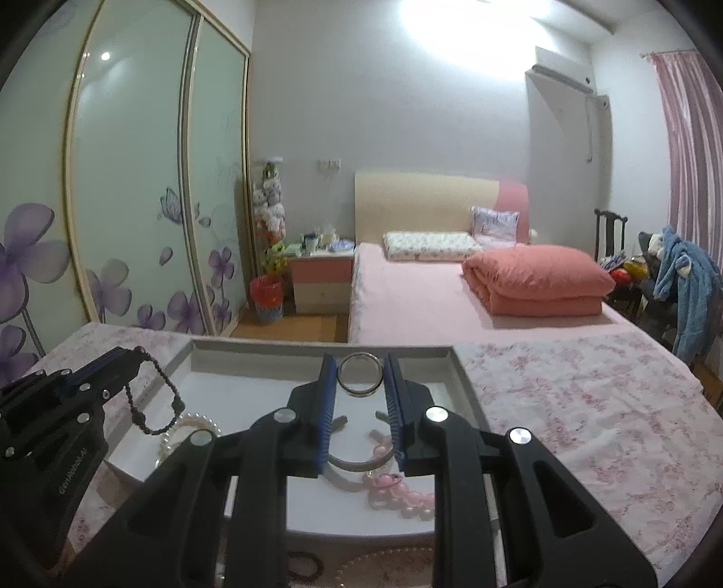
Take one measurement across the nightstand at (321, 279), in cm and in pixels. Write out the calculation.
True span ≈ 47.3 cm
Edge pixels: (321, 250), (321, 314)
Span in the image = 314 - 250 = 64 px
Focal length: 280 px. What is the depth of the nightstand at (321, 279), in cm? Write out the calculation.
Depth = focal length · true span / span in the image = 280 · 47.3 / 64 = 206.9 cm
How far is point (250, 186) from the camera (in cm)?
198.0
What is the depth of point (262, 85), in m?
1.72
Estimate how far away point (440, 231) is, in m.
2.08
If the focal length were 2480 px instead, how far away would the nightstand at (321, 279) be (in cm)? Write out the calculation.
Depth = focal length · true span / span in the image = 2480 · 47.3 / 64 = 1832.9 cm
